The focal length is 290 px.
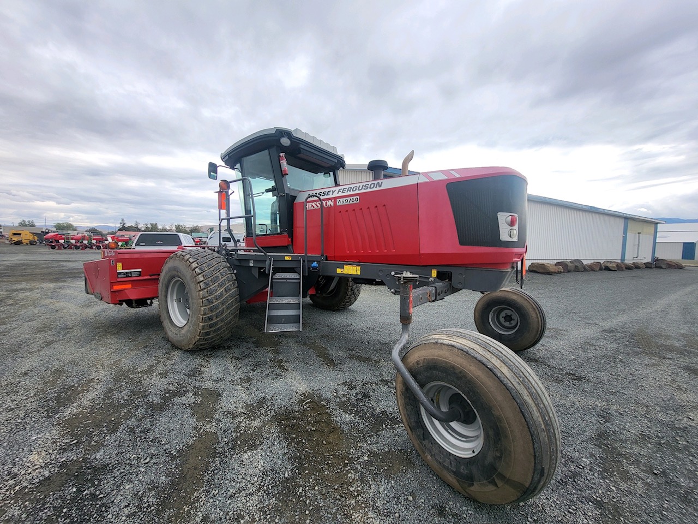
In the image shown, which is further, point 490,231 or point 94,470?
point 490,231

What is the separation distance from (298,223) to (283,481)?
2.85 m

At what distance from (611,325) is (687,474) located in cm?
455

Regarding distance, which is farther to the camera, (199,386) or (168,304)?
(168,304)

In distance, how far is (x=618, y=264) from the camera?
19219 millimetres

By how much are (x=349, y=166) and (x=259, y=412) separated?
14.3m

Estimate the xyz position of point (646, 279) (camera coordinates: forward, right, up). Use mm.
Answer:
(14477, 14765, -853)

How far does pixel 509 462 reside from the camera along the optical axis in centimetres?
141

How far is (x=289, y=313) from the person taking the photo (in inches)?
132

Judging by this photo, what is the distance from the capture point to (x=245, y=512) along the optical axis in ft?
5.03

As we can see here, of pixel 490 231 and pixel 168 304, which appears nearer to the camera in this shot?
pixel 490 231

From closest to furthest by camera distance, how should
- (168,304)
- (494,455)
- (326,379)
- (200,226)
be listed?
(494,455)
(326,379)
(168,304)
(200,226)

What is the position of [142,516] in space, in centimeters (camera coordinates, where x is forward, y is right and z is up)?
(150, -107, -131)

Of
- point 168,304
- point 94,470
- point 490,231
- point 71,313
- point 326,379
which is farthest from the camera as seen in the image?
point 71,313

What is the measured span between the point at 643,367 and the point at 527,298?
154 cm

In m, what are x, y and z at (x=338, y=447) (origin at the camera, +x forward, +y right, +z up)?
(2.03, -0.07, -1.29)

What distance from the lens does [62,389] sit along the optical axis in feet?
8.92

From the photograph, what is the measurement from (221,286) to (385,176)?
2430 millimetres

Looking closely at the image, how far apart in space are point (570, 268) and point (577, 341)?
47.0 feet

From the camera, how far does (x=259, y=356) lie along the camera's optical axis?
3584 millimetres

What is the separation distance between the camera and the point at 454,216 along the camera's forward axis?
269 centimetres

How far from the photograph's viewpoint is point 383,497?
5.40 feet

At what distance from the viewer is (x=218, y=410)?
2436 millimetres
